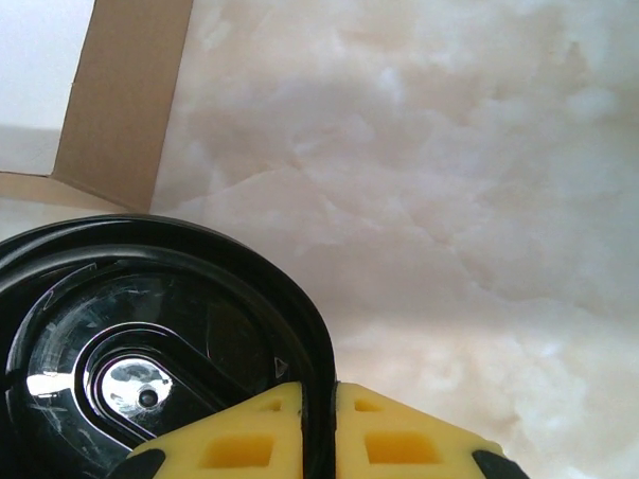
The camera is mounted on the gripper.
Give the range difference of the point at (514,401) relative to the point at (77,182).
Answer: approximately 2.4cm
What's the distance from my viewpoint to the point at (614,188)?
Answer: approximately 16.1cm
From the viewpoint of this shot, is the point at (636,261) under 22cm away? Return a boolean.
Answer: true
For this image, is the camera closer to the point at (240,41) or not, when compared with the point at (565,261)? Return a boolean.
Answer: false
depth from camera for the point at (444,389)
Answer: approximately 15.6cm
